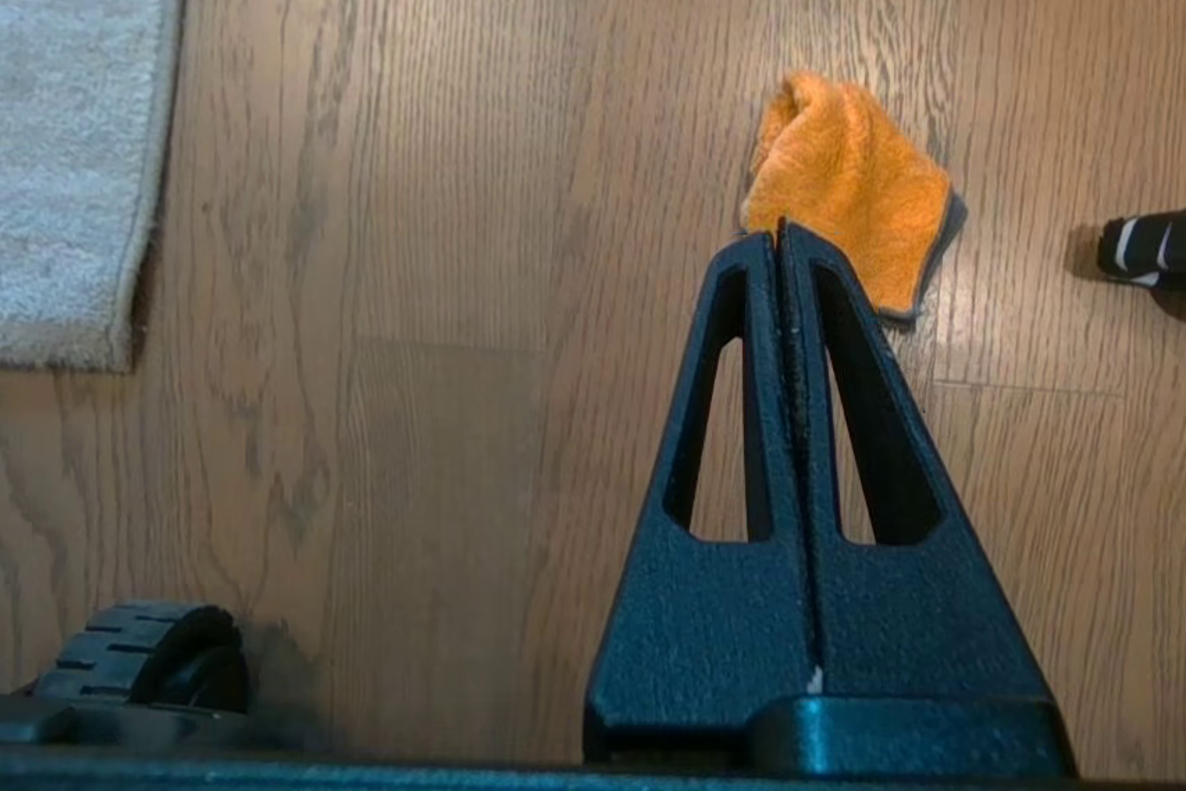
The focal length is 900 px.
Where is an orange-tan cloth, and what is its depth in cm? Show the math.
Position in the image: (846, 181)
Opposite edges: (760, 131), (937, 240)
Size in pixels = √((937 − 760)² + (240 − 131)²) = 208 px
True size ≈ 13.3 cm
Depth = focal length × true size ÷ size in pixels = 900 × 13.3 ÷ 208 = 57.5 cm
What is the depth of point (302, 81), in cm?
60.0
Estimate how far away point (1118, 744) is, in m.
0.576
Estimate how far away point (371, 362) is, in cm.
59.2
